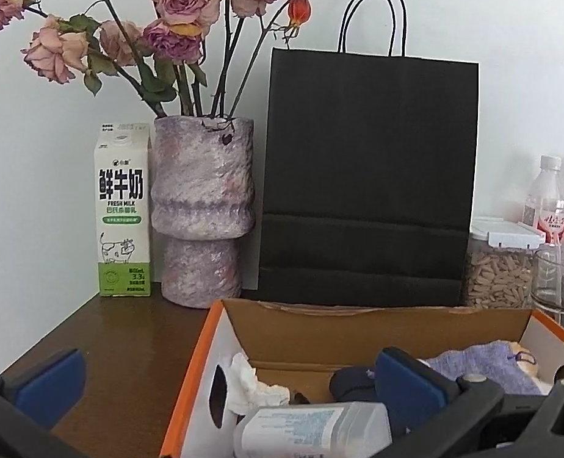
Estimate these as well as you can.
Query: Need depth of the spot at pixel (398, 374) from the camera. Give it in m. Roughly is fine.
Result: Approximately 0.12 m
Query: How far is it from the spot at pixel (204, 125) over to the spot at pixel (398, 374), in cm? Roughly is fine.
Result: Approximately 44 cm
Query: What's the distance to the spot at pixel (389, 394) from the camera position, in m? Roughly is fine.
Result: Approximately 0.13 m
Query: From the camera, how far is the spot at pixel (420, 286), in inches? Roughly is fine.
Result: Approximately 21 in
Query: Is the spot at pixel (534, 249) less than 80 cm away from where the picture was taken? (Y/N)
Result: Y
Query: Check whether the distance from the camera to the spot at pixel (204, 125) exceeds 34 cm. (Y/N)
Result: Y
